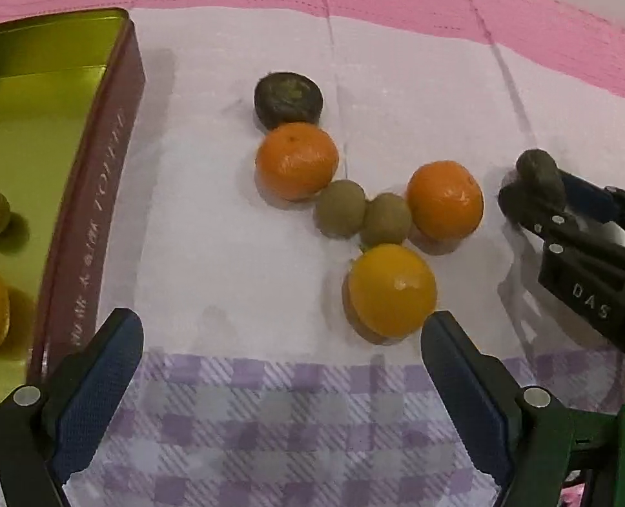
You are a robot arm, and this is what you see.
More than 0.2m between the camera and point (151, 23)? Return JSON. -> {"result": true}
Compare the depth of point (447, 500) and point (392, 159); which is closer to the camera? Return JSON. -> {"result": "point (447, 500)"}
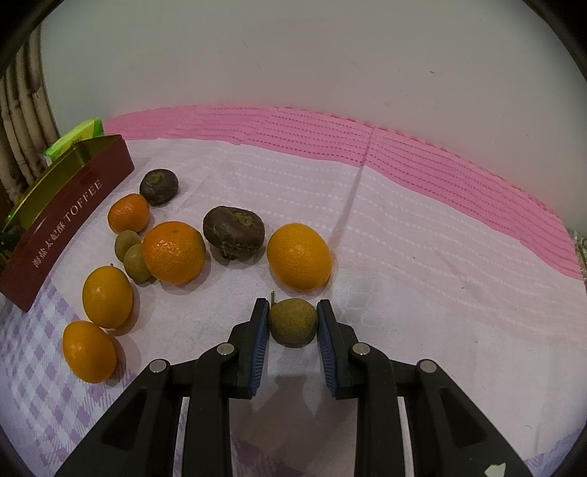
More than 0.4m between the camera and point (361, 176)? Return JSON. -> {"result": false}
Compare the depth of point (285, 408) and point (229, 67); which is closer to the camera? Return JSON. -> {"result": "point (285, 408)"}
